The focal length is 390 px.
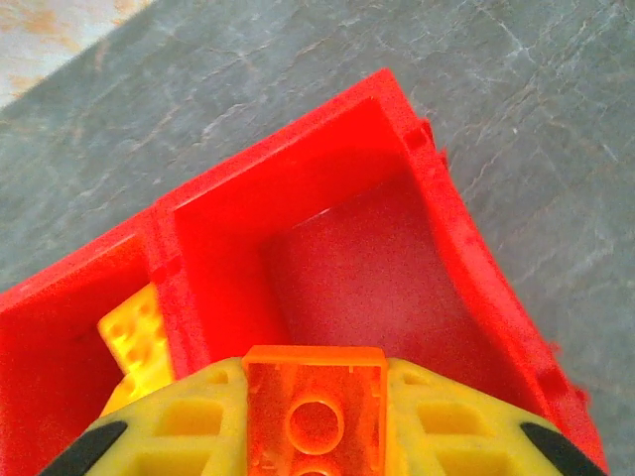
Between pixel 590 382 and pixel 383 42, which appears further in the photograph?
pixel 383 42

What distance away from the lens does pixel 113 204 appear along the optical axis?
0.981ft

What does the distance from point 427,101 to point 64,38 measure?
349mm

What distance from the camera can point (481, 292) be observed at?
0.123 meters

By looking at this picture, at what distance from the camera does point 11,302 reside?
0.648 ft

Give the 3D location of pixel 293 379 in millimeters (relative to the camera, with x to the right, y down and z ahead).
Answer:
(-6, 31, 84)

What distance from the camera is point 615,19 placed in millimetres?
199

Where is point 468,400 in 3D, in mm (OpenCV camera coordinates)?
(27, 30, 71)

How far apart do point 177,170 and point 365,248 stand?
0.156m

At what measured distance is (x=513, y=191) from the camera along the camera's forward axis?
0.652ft

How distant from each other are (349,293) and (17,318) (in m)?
0.178

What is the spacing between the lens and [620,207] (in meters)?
0.180

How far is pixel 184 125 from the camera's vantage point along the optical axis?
0.291 m

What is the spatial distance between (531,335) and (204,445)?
98 millimetres

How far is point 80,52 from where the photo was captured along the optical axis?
1.184 ft

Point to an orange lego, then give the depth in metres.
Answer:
[316,411], 0.084 metres

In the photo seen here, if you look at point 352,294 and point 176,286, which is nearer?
point 176,286

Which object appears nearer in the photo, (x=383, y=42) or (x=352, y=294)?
(x=352, y=294)
